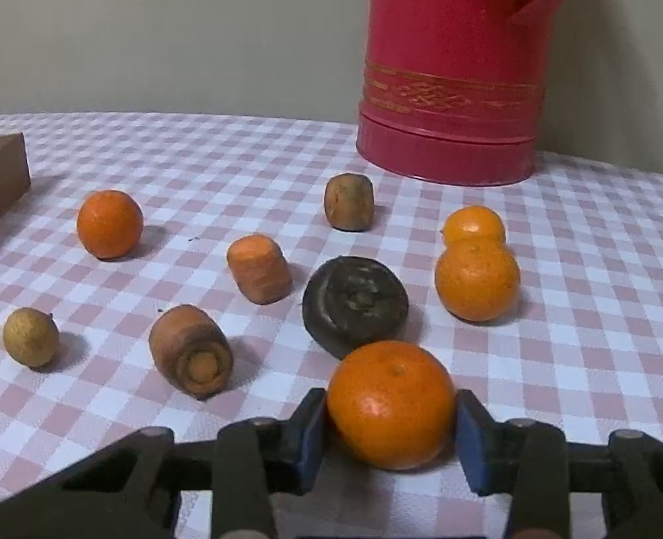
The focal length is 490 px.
Prompt: Estimate depth: the spot at pixel column 74, row 326. In millimetres, please. A rough figure will do.
Response: 213 mm.

Prompt: Tell me how far into the scene the dark round fruit at column 356, row 302 sits, measured from the camera. In millimetres, please. A rough figure will do.
Response: It's roughly 193 mm from the lens.

Prompt: please estimate depth for the tall red thermos at column 461, row 12
In millimetres, please. A rough figure will do.
Response: Roughly 293 mm from the viewpoint.

